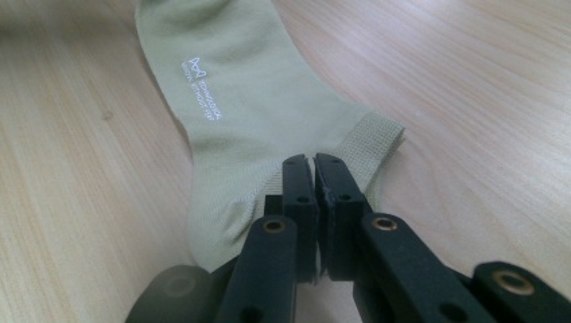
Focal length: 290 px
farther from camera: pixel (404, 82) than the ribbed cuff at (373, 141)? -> Yes.
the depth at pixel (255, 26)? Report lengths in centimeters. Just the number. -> 18.2
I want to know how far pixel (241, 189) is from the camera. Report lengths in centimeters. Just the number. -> 10.8
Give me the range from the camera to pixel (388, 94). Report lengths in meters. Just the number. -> 0.162
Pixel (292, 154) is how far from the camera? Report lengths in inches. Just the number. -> 4.8
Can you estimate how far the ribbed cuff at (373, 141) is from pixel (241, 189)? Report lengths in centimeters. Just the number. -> 5.7
